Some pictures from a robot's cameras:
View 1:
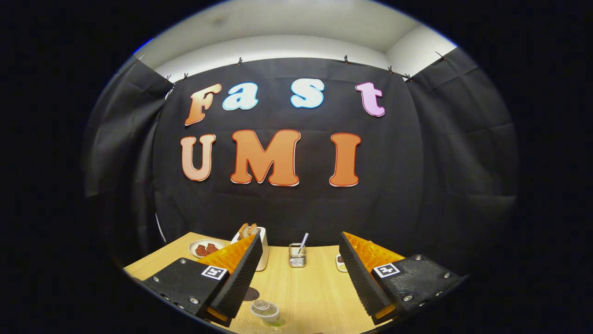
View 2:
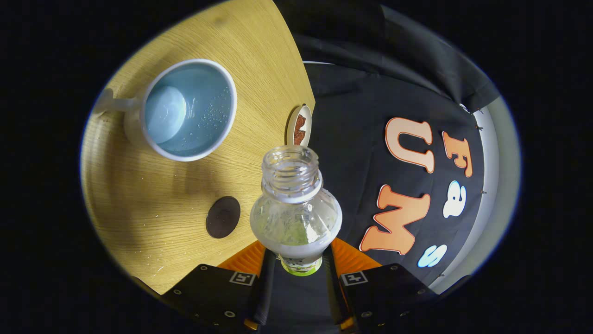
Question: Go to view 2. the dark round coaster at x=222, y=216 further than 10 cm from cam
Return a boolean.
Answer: true

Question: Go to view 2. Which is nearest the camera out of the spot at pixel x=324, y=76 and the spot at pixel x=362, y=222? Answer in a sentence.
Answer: It looks like the spot at pixel x=362, y=222 is nearer.

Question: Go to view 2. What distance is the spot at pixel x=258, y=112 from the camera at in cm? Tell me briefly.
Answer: Approximately 34.8 cm.

